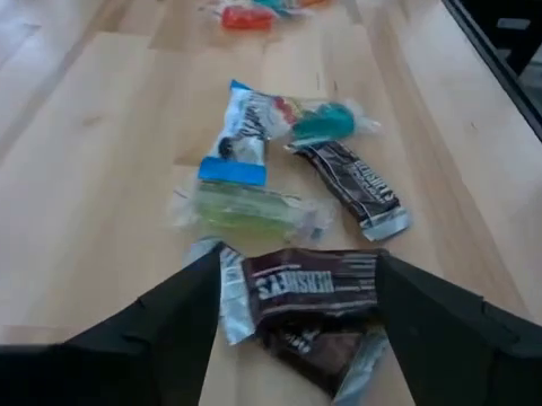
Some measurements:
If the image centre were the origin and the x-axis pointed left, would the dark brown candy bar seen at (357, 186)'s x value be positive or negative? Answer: negative
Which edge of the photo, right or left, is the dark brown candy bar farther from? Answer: left
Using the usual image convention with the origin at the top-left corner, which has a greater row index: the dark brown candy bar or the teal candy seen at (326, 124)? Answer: the dark brown candy bar
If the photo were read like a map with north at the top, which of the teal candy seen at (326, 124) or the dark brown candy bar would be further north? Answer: the teal candy
